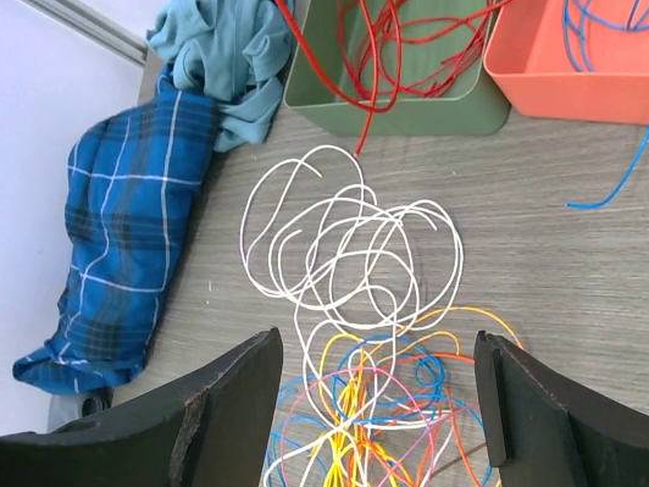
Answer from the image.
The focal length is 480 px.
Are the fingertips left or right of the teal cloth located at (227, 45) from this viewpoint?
Right.
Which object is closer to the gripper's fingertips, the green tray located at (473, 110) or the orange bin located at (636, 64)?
The green tray.
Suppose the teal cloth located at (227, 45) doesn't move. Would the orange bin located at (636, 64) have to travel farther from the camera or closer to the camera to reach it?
Farther.
